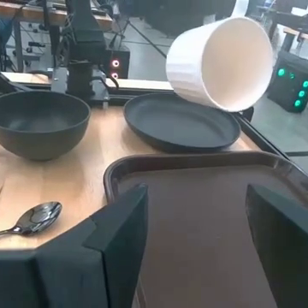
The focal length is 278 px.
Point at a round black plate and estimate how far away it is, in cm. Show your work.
Pixel: (182, 122)
Edges: (124, 107), (230, 144)
Size in pixels = √((230 − 124)² + (144 − 107)²) = 112 px
True size ≈ 23.4 cm
Distance from the camera = focal length × true size / size in pixels = 278 × 23.4 / 112 = 58.1 cm
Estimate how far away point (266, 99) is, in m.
3.63
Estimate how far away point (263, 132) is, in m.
2.75
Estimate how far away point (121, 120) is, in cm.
60.3
